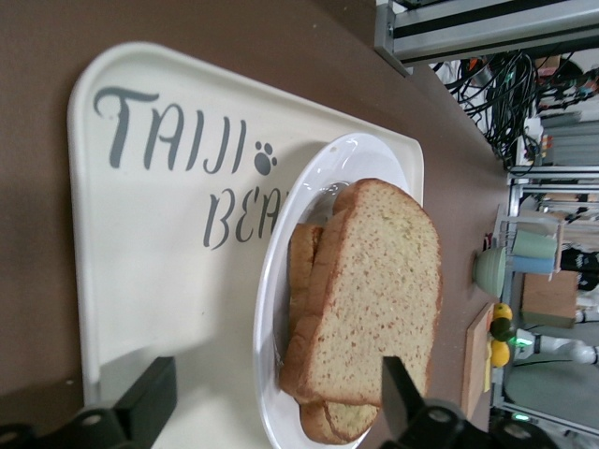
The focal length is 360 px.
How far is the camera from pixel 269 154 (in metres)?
0.219

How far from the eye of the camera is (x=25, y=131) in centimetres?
12.0

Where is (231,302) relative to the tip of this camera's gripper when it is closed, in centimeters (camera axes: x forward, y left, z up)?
(3.8, 2.9, 2.1)

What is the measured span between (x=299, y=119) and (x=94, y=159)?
5.38 inches

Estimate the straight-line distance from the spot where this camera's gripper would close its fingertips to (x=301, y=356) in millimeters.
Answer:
32

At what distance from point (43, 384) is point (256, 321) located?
3.22 inches

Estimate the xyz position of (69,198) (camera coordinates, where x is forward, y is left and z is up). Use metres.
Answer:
(0.133, 0.086, 0.011)

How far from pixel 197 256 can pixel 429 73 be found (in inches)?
16.66

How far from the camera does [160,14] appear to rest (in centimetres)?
15.7

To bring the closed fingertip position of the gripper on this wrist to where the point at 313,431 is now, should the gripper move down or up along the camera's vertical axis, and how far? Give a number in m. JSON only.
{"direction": "down", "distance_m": 0.061}

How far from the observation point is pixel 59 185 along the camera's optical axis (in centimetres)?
13.0

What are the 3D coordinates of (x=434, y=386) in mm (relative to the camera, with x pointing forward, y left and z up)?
(616, -226, -270)

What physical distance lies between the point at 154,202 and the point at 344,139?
0.385 feet

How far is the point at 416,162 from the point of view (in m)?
0.406

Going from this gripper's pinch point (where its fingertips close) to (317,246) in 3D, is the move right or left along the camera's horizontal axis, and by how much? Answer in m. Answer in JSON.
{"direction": "right", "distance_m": 0.020}

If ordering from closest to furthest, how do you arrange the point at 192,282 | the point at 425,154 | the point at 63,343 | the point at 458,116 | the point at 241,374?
the point at 63,343 → the point at 192,282 → the point at 241,374 → the point at 425,154 → the point at 458,116

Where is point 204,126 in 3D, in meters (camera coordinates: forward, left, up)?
(0.178, 0.048, 0.050)

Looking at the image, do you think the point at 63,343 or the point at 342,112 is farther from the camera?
the point at 342,112

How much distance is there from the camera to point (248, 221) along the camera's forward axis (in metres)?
0.209

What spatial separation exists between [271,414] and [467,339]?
79.9cm

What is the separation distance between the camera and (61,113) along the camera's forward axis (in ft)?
0.425

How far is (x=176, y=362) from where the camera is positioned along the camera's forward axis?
173mm

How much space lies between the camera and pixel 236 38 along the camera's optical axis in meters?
0.192

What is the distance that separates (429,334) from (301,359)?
112mm

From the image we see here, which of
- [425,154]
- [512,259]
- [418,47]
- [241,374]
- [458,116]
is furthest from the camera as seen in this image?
[512,259]

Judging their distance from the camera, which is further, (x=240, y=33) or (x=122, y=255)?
(x=240, y=33)

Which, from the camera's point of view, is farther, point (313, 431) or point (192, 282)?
point (313, 431)
